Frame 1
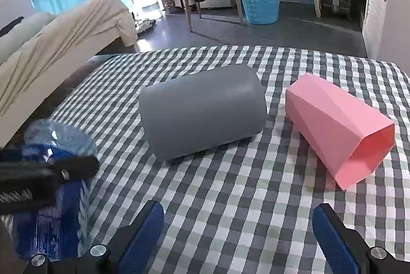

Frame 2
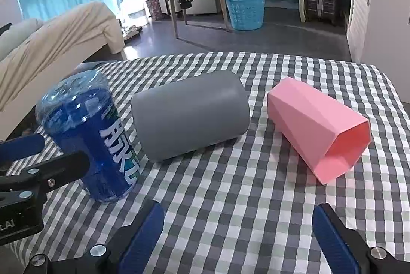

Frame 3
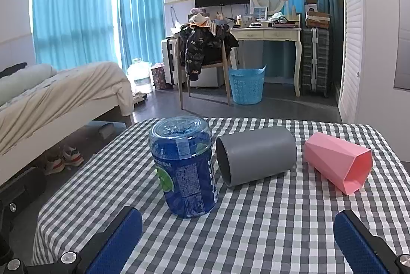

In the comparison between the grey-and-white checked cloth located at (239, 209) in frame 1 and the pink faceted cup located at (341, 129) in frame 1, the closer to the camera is the pink faceted cup.
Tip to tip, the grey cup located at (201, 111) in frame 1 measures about 10.4 cm.
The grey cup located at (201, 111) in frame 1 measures 6.7 cm across.
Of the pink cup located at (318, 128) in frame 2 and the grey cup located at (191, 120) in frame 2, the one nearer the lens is the pink cup.
